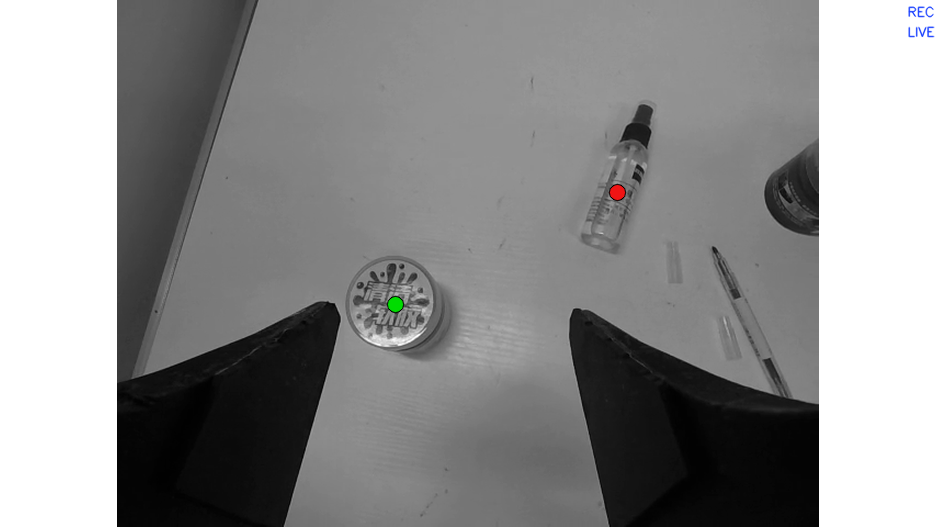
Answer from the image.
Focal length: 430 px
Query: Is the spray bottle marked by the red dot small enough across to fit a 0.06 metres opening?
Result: yes
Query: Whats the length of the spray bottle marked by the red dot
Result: It measures roughly 0.130 metres.
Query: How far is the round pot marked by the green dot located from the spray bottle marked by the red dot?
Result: About 0.190 metres apart.
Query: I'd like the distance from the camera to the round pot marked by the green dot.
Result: Estimated at 0.289 metres.
